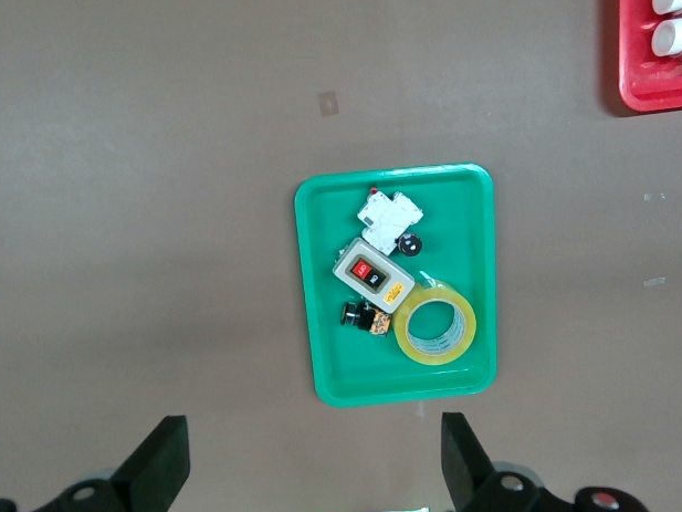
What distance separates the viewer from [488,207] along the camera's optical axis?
57.3 centimetres

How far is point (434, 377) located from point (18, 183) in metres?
0.64

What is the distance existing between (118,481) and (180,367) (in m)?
0.56

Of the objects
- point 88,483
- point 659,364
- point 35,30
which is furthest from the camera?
point 659,364

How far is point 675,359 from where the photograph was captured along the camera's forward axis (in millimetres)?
649

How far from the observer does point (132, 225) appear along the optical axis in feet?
1.93

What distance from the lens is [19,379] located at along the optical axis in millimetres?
629

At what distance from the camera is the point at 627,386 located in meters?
0.66

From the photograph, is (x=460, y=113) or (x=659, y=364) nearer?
(x=460, y=113)

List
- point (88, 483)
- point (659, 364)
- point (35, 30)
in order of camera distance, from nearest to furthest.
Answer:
point (88, 483) → point (35, 30) → point (659, 364)

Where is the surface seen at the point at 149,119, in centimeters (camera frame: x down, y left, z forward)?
(-17.8, 25.1, 56.2)

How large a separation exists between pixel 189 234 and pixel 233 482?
0.40 meters

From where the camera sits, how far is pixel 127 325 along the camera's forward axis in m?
0.62

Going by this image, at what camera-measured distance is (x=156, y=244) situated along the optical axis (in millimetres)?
595

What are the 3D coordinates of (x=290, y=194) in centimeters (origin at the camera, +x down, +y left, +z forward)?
(-8.4, 6.9, 58.5)

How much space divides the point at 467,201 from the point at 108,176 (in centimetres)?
48.8

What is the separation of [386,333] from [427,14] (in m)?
0.42

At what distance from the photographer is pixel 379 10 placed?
1.780 feet

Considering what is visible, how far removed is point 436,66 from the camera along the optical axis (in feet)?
1.83

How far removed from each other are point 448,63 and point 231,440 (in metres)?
0.63

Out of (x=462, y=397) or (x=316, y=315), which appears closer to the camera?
(x=316, y=315)

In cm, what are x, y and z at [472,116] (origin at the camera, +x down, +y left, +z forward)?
(-18.6, -17.6, 57.1)
